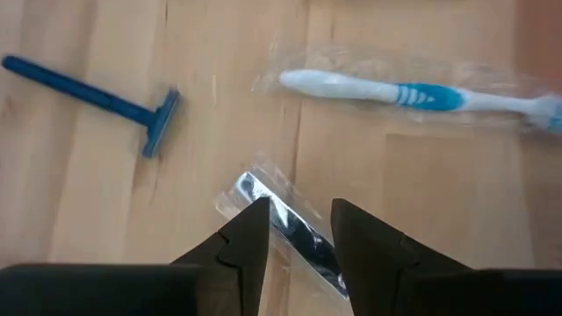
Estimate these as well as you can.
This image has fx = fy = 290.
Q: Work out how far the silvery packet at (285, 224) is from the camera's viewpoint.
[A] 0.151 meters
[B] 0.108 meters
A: A
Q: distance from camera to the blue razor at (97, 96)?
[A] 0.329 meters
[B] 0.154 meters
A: B
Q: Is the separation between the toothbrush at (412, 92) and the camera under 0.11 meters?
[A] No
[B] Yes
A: A
